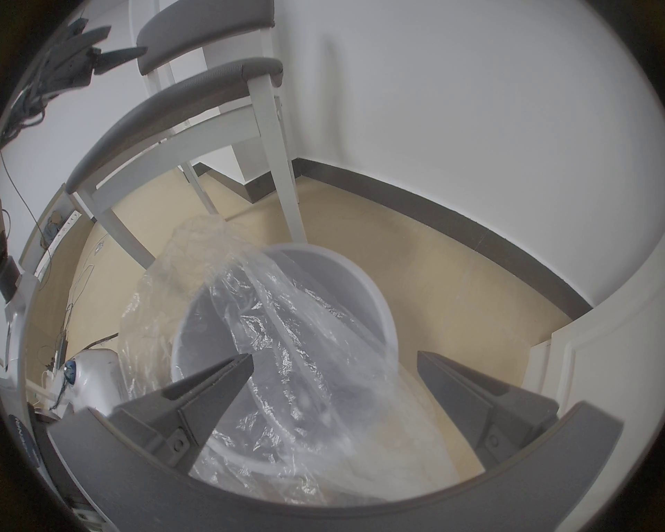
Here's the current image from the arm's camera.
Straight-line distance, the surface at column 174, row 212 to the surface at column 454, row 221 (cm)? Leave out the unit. 129
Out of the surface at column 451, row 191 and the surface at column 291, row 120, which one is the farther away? surface at column 291, row 120
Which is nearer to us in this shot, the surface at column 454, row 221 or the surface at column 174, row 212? surface at column 454, row 221
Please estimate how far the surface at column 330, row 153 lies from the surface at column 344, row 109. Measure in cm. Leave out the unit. 19
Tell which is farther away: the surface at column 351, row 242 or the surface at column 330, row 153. surface at column 330, row 153
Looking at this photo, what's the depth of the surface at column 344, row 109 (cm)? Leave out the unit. 46
